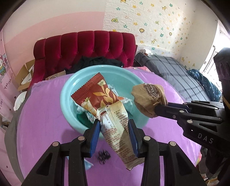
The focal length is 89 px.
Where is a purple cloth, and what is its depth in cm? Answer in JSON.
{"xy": [43, 121], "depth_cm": 23.1}
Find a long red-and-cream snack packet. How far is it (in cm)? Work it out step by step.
Location: (100, 98)
Edges: (101, 132), (127, 112)
Span in pixels = sqrt((127 - 101)^2 + (132 - 112)^2) = 33 px
Actual span ≈ 4.4 cm
Distance = focal length * actual span / span in pixels = 89 * 4.4 / 33 = 11.9 cm
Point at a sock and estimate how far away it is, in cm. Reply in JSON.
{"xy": [148, 98], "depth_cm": 13.7}
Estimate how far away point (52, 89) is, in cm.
32.0
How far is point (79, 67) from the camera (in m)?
0.72
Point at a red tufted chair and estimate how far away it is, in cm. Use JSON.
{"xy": [86, 47], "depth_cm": 79.2}
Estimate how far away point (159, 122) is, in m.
0.30
